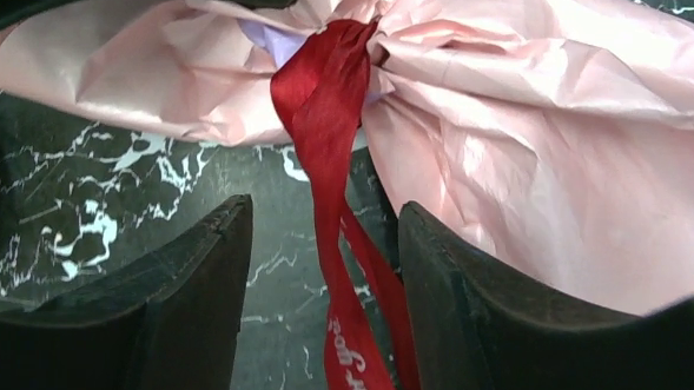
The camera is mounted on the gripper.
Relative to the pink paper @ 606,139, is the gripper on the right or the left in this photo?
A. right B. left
B
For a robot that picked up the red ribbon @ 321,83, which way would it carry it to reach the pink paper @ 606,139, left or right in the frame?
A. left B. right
B
